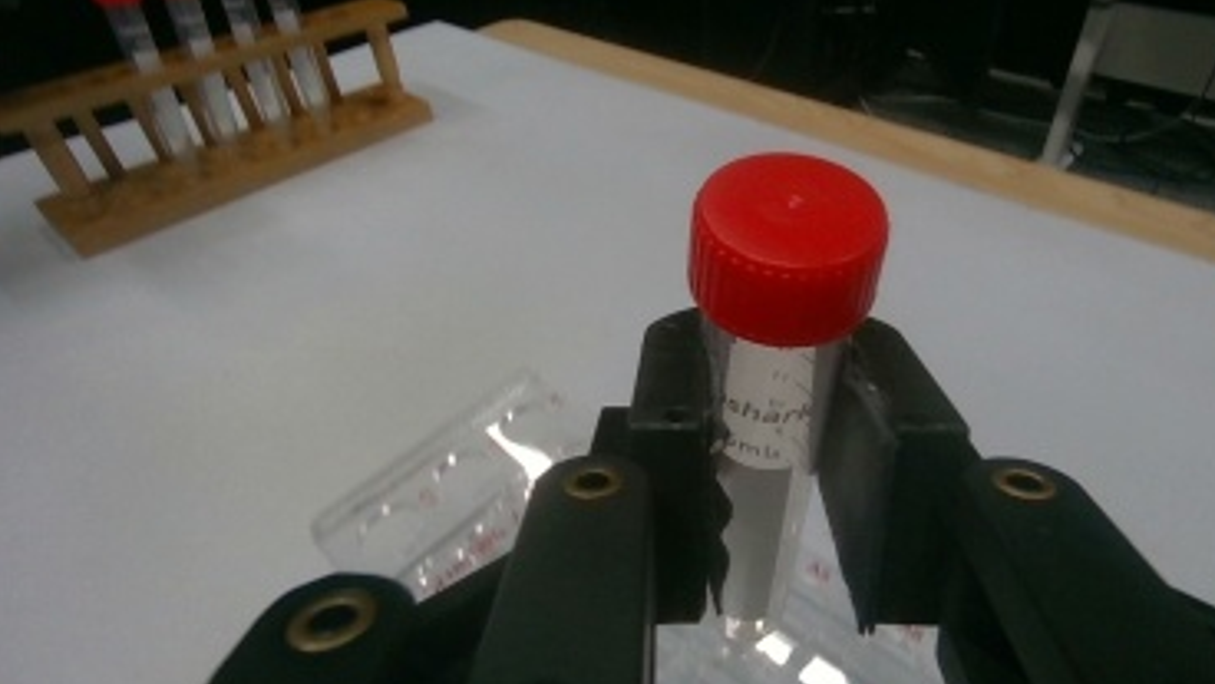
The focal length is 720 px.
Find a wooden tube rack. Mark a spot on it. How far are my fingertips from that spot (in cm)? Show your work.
Where the fingertips would meet: at (752, 374), depth ≈ 11.2 cm
Wooden tube rack: at (110, 209), depth ≈ 42.7 cm
Ahead = object depth - fingertip depth = 42.7 - 11.2 = 31.5 cm
Right of the fingertips ≈ -36.0 cm
Down from the fingertips ≈ -8.0 cm
Straight-line distance = √(ahead² + right² + down²) = √(31.5² + (-36.0)² + (-8.0)²) = 48.5 cm
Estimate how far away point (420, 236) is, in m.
0.427
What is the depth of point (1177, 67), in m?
1.478
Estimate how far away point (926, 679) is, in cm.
15.9
